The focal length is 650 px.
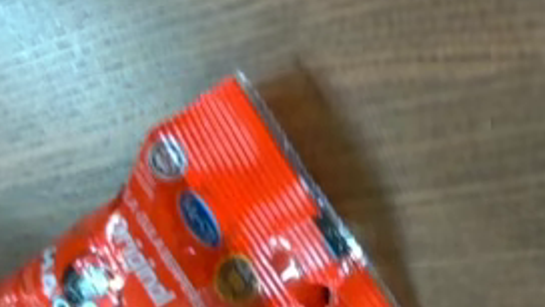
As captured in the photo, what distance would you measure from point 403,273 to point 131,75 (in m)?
0.09

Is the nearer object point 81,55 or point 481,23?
point 481,23

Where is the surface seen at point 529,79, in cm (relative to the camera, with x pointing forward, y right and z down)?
(14.7, 5.6, -1.6)

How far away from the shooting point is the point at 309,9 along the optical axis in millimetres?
157

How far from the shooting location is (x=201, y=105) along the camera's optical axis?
0.15 meters

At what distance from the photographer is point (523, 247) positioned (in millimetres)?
157

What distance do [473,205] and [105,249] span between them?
0.305ft

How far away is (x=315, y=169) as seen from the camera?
16.6 cm

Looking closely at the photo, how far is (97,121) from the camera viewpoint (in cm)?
18.2

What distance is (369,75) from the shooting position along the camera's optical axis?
157mm

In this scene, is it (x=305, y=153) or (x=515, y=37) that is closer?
(x=515, y=37)

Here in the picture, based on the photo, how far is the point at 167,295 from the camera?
0.534 feet

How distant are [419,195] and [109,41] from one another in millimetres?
90

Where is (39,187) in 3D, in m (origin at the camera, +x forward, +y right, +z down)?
(0.193, -0.071, 0.010)

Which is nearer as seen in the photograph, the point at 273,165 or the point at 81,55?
the point at 273,165

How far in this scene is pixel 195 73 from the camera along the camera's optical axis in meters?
0.17

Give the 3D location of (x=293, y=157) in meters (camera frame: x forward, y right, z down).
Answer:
(0.150, 0.005, 0.001)

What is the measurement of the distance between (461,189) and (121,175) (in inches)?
3.62

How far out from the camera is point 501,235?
0.16m

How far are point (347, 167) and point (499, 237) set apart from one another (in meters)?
0.04

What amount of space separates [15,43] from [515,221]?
0.465ft
